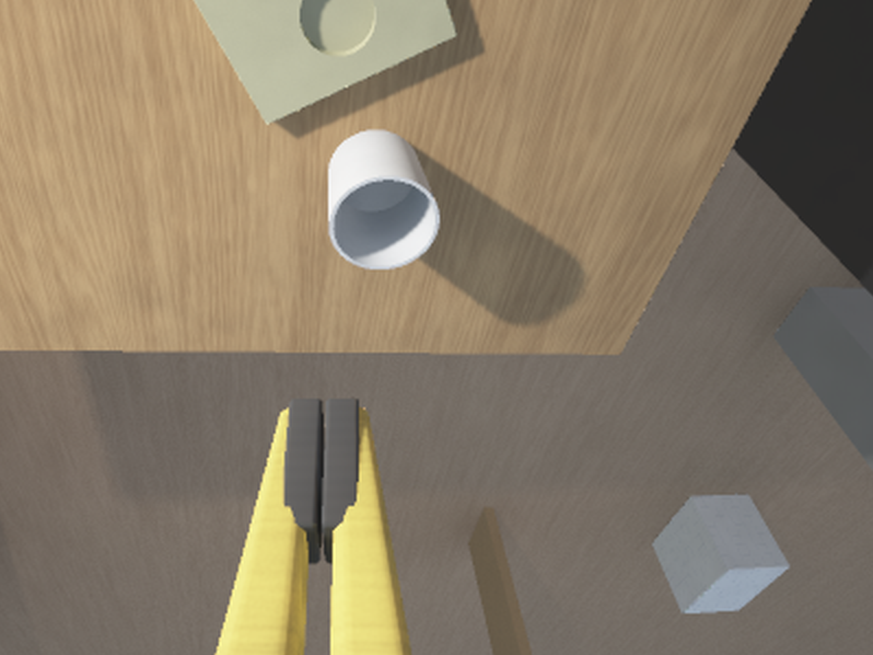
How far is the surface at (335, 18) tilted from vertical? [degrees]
90°.
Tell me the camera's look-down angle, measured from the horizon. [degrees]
45°.
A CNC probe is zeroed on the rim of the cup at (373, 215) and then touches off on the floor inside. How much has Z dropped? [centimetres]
4.6 centimeters.
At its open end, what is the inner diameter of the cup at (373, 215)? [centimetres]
4.9 centimeters.
